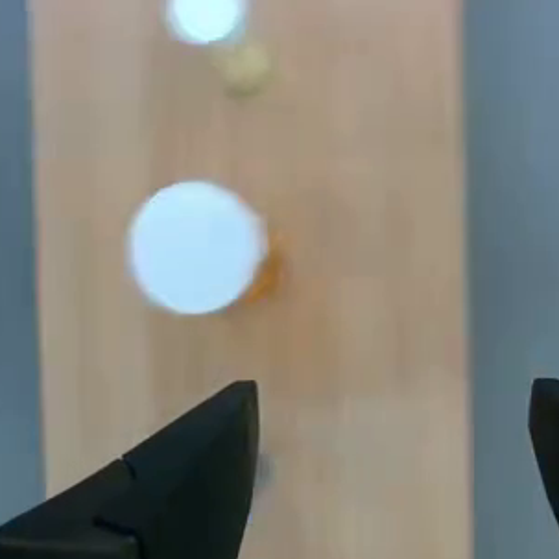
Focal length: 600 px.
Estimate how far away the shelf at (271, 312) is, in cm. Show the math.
Actual size ≈ 19.2 cm
Edges: (38, 317), (464, 308)
Size in the image = √((464 − 38)² + (317 − 308)²) = 426 px
Distance = focal length × actual size / size in the image = 600 × 19.2 / 426 = 27.0 cm
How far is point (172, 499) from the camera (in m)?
0.067
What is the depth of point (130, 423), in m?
0.272
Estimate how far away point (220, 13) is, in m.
0.203
